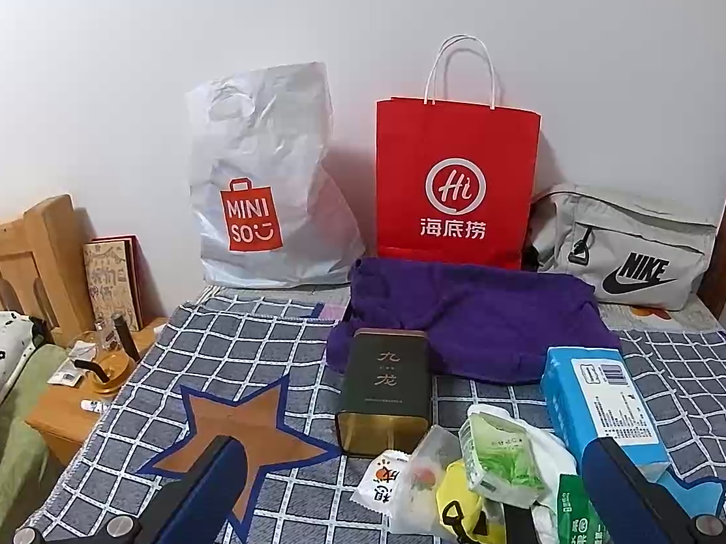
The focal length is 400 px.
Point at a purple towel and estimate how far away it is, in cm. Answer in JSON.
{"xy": [488, 321], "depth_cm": 54.1}
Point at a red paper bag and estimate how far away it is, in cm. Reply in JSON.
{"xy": [453, 165], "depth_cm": 52.9}
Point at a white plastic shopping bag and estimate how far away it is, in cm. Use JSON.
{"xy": [275, 221], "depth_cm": 49.2}
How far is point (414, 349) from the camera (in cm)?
39.4
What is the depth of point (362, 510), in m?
0.307
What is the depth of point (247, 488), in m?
0.310
